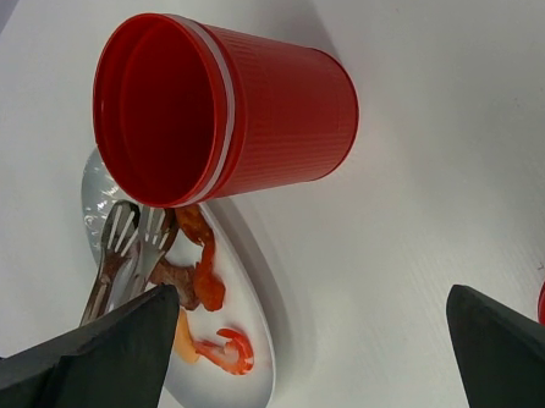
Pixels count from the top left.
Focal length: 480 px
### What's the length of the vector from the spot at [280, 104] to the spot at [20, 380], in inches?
About 8.6 in

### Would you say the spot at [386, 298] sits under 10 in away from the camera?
Nope

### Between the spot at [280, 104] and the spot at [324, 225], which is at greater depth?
The spot at [324, 225]

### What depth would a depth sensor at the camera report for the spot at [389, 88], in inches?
About 13.3 in

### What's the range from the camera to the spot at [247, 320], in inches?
About 17.7 in

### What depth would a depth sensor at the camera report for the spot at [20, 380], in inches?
About 3.1 in

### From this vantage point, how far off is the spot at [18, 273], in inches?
About 29.0 in

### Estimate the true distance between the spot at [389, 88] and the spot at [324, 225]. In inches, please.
About 4.7 in

